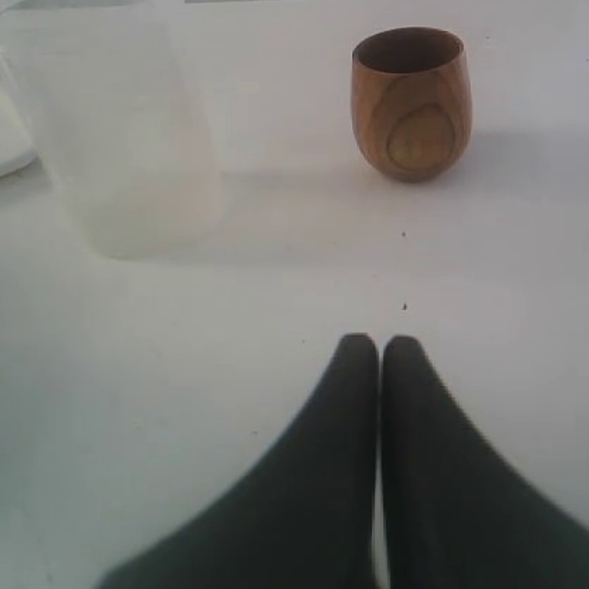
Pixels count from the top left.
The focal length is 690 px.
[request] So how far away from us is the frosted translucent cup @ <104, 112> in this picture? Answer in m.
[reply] 0.357 metres
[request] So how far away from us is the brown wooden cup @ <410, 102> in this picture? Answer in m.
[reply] 0.419 metres
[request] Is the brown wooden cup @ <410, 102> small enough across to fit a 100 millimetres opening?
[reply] yep
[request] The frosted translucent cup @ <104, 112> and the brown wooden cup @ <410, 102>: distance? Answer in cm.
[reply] 17.2 centimetres
